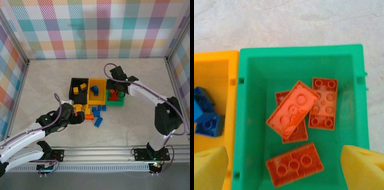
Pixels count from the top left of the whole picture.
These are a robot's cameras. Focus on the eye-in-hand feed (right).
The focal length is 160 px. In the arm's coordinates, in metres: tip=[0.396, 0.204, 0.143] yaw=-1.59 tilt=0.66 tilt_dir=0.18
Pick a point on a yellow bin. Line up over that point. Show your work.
Yellow bin: pixel (196, 63)
Where the gripper would land: (296, 139)
Error right in the image ≈ -0.108 m
Error up in the image ≈ 0.087 m
Image right, in the arm's axes = (cos(yaw), sin(yaw)) = (cos(-1.59), sin(-1.59)) = (-0.019, -1.000)
Image up, in the arm's axes = (-sin(yaw), cos(yaw)) = (1.000, -0.019)
Move = error right × image right + error up × image up = -0.108 × (-0.019, -1.000) + 0.087 × (1.000, -0.019) = (0.089, 0.106) m
Goal = tip + move = (0.396, 0.204) + (0.089, 0.106) = (0.485, 0.310) m
Distance to move = √(0.089² + 0.106²) = 0.138 m
Lined up before the move (within 0.02 m)? 0.138 ≥ 0.02, so no
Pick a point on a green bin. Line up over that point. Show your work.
Green bin: pixel (245, 119)
Where the gripper would land: (296, 139)
Error right in the image ≈ -0.044 m
Error up in the image ≈ 0.023 m
Image right, in the arm's axes = (cos(yaw), sin(yaw)) = (cos(-1.59), sin(-1.59)) = (-0.019, -1.000)
Image up, in the arm's axes = (-sin(yaw), cos(yaw)) = (1.000, -0.019)
Move = error right × image right + error up × image up = -0.044 × (-0.019, -1.000) + 0.023 × (1.000, -0.019) = (0.024, 0.044) m
Goal = tip + move = (0.396, 0.204) + (0.024, 0.044) = (0.420, 0.248) m
Distance to move = √(0.024² + 0.044²) = 0.050 m
Lined up before the move (within 0.02 m)? 0.050 ≥ 0.02, so no
